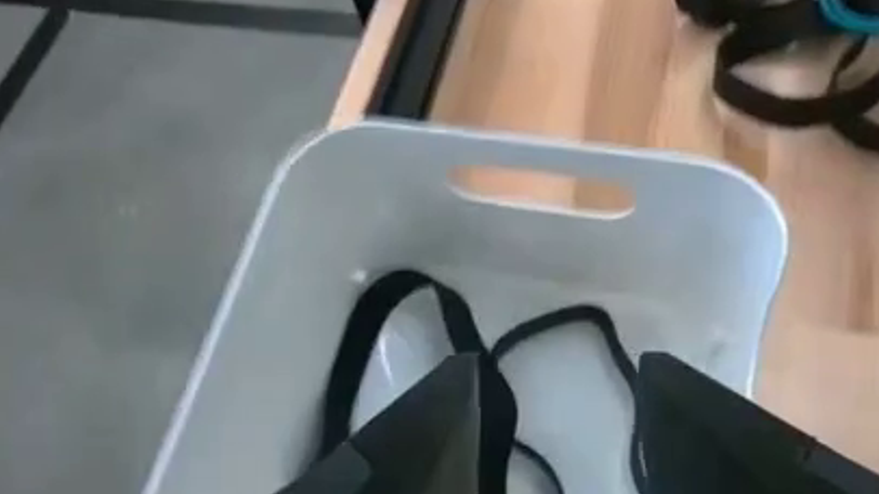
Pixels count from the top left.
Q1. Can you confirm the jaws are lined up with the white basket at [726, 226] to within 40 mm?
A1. no

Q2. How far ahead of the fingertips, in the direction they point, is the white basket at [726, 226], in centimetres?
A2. 8.9 cm

